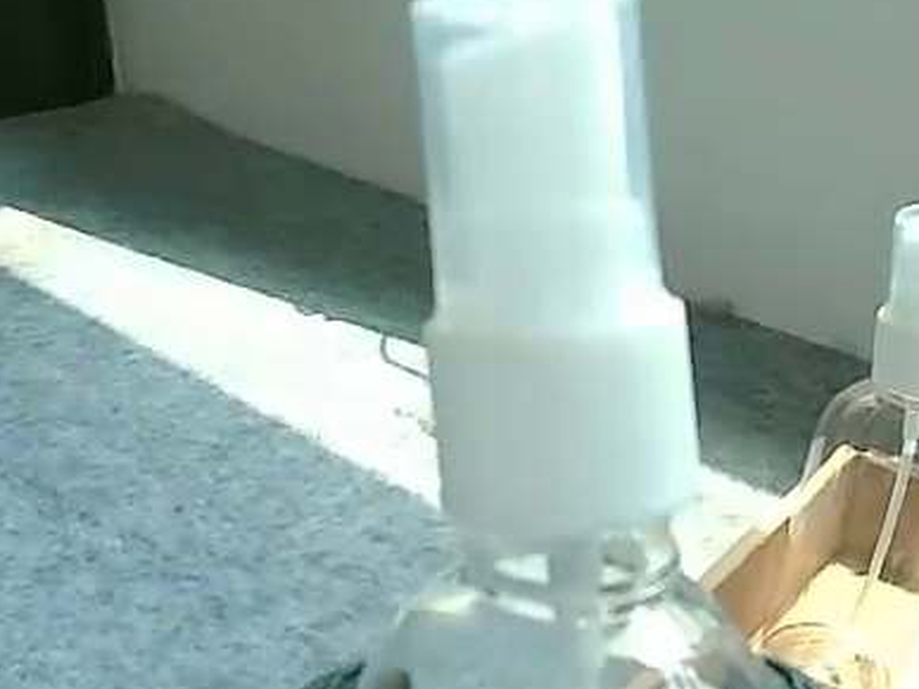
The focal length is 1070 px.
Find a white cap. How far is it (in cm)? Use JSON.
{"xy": [556, 329], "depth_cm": 9.1}
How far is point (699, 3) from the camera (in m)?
0.464
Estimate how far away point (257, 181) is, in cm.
60.5
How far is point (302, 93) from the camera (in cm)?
62.0
